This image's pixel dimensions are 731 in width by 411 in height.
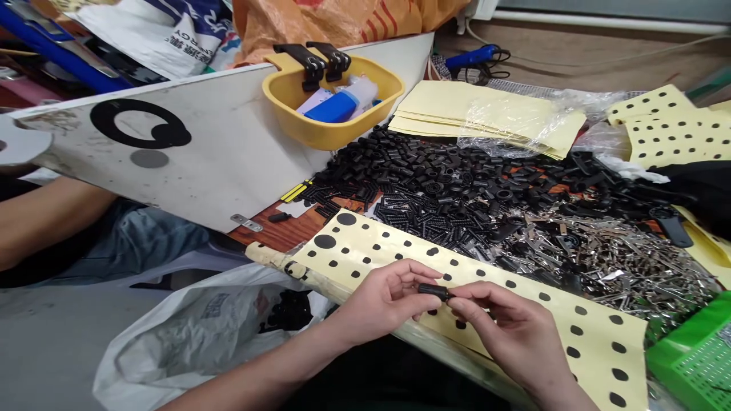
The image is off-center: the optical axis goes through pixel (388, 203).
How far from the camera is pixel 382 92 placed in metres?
0.329

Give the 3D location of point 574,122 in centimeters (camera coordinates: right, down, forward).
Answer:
(43.8, -25.4, 42.6)

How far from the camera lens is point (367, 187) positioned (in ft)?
1.322

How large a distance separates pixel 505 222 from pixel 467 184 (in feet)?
0.422

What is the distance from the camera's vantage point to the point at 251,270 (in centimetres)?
42.1

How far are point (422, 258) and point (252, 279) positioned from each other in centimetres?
41.5

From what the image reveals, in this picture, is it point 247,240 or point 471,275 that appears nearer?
point 471,275

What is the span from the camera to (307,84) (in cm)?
27.0

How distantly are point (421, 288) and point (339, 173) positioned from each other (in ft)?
1.099

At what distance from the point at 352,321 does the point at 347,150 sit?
1.433 feet

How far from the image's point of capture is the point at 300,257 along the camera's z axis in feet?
0.961

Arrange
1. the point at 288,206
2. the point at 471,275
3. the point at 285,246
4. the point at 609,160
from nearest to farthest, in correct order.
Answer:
the point at 471,275 < the point at 285,246 < the point at 288,206 < the point at 609,160

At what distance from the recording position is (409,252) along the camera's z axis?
0.996 feet

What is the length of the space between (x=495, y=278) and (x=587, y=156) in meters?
0.521

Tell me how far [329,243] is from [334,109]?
10.49 inches

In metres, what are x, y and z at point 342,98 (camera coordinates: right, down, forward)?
(-0.061, -0.185, 0.238)

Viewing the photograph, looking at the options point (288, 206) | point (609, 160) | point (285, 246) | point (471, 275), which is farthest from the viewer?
point (609, 160)

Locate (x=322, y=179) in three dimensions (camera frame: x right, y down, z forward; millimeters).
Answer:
(-149, -73, 409)

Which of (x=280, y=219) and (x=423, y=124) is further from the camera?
(x=423, y=124)

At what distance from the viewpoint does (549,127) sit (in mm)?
412

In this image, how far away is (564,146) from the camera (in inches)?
17.47

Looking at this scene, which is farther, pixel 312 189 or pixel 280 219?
pixel 312 189

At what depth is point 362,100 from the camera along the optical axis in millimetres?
287
